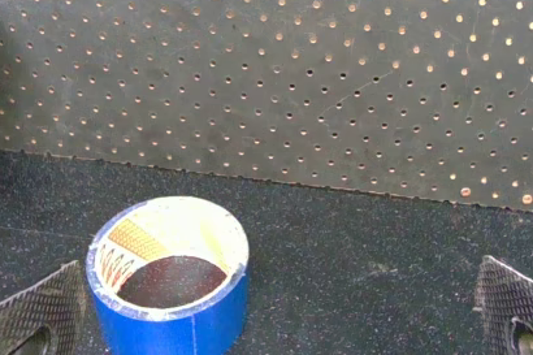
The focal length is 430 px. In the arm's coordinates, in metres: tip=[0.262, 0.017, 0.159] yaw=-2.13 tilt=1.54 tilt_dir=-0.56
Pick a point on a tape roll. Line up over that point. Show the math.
Tape roll: at (169, 229)
Where the gripper would land: below the picture
Gap right in the picture ≈ -0.070 m
Gap up in the picture ≈ 0.142 m
Picture right, in the arm's axes = (cos(yaw), sin(yaw)) = (cos(-2.13), sin(-2.13)) = (-0.531, -0.848)
Picture up, in the arm's axes = (-sin(yaw), cos(yaw)) = (0.848, -0.531)
Move = gap right × picture right + gap up × picture up = -0.070 × (-0.531, -0.848) + 0.142 × (0.848, -0.531) = (0.158, -0.016) m
New position = tip + move = (0.262, 0.017) + (0.158, -0.016) = (0.420, 0.001) m
Length of the move = √(0.158² + (-0.016)²) = 0.159 m
Lined up before moving (within 0.02 m)? 0.159 ≥ 0.02, so no
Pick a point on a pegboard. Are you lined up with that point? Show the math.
Pegboard: at (411, 47)
Where the gripper would land: below the picture
Gap right in the picture ≈ 0.093 m
Gap up in the picture ≈ 0.238 m
Picture right, in the arm's axes = (cos(yaw), sin(yaw)) = (cos(-2.13), sin(-2.13)) = (-0.531, -0.848)
Picture up, in the arm's axes = (-sin(yaw), cos(yaw)) = (0.848, -0.531)
Move = gap right × picture right + gap up × picture up = 0.093 × (-0.531, -0.848) + 0.238 × (0.848, -0.531) = (0.152, -0.205) m
New position = tip + move = (0.262, 0.017) + (0.152, -0.205) = (0.414, -0.188) m
Length of the move = √(0.152² + (-0.205)²) = 0.255 m
Lined up (within 0.02 m)? 0.255 ≥ 0.02, so no
